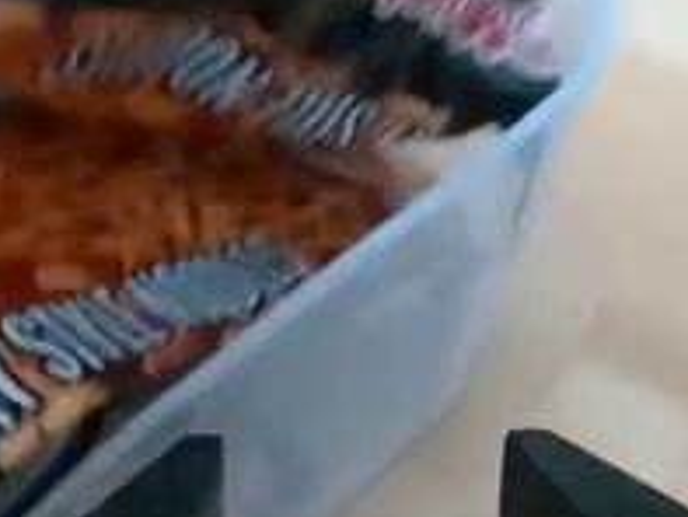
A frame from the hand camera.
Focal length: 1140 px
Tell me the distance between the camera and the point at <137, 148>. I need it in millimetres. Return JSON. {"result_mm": 132}
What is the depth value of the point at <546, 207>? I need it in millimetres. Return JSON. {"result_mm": 200}
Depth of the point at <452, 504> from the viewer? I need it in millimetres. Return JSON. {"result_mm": 175}
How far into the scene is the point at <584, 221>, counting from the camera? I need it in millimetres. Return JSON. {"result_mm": 198}
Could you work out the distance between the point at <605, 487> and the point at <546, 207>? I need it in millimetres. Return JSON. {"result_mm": 112}
